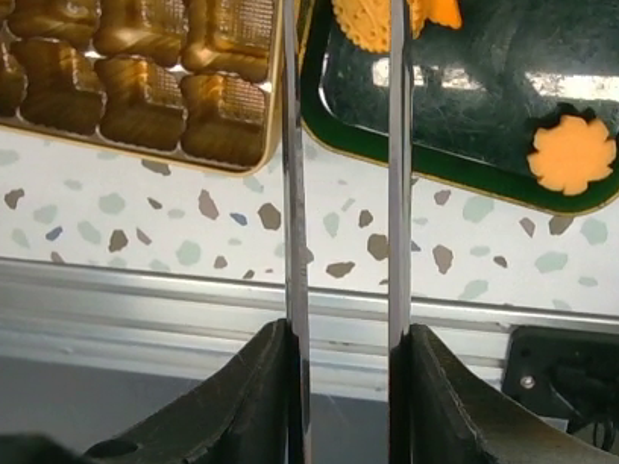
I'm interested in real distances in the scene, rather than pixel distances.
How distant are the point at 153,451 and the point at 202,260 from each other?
1.110 feet

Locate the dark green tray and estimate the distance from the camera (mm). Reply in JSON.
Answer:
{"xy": [540, 31], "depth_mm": 296}

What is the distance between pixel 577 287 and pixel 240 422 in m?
0.326

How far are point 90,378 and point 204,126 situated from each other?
10.03 inches

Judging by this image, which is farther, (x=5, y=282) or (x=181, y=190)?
(x=5, y=282)

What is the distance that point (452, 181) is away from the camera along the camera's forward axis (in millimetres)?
319

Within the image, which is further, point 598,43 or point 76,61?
point 76,61

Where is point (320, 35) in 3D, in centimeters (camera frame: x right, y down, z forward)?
(0.6, -10.0, 31.2)

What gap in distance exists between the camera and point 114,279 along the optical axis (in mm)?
428

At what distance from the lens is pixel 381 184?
35.4 cm

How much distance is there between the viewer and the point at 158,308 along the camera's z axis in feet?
1.417

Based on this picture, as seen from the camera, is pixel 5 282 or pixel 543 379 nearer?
pixel 543 379

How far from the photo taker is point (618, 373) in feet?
1.192

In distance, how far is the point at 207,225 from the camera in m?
0.393

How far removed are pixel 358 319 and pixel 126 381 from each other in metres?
0.197

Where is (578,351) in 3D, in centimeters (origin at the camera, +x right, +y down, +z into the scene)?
(17.5, 7.7, 37.1)

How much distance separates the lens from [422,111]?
1.068ft

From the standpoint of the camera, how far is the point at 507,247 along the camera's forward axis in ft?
1.168
